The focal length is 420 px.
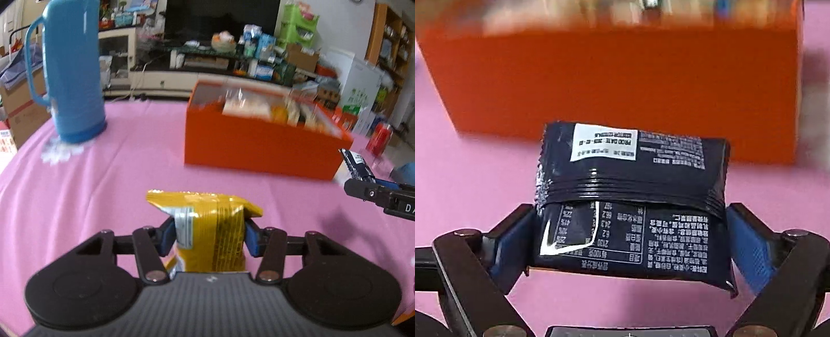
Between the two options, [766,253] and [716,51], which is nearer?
[766,253]

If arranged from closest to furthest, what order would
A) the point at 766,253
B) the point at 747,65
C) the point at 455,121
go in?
the point at 766,253, the point at 747,65, the point at 455,121

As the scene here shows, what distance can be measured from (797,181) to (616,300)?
0.131 metres

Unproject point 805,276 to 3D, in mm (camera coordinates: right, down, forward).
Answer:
(36, 22, 77)

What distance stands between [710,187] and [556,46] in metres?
0.158

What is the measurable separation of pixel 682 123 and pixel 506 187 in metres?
0.136

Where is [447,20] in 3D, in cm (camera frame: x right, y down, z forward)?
(-15.1, -12.2, 32.7)

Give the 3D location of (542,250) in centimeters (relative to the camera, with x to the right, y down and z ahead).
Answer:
(-2.3, 2.4, 12.2)

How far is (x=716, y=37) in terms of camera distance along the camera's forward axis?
21.2 cm

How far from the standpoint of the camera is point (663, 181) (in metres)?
0.132

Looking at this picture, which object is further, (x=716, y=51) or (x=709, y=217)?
(x=716, y=51)

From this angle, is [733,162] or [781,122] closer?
[781,122]

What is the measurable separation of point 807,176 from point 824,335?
0.213m

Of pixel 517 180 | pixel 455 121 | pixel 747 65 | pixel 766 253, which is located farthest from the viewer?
pixel 455 121

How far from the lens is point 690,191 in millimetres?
132

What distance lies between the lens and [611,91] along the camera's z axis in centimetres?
26.2

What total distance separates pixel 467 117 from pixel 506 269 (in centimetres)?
26.0

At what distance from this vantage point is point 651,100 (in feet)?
0.841

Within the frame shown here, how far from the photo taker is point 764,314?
66 millimetres

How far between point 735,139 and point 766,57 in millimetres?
60

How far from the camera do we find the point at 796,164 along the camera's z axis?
0.260 meters

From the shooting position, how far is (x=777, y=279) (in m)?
0.077

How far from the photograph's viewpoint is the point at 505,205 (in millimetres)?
287
